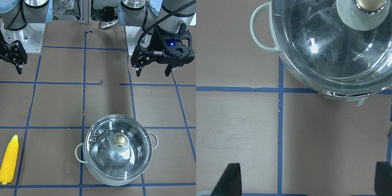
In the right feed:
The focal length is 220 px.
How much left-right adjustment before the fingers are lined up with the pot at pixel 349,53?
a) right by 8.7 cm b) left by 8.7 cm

a

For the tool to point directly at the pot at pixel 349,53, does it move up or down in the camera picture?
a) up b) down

a

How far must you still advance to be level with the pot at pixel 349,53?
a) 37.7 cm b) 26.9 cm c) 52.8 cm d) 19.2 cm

b

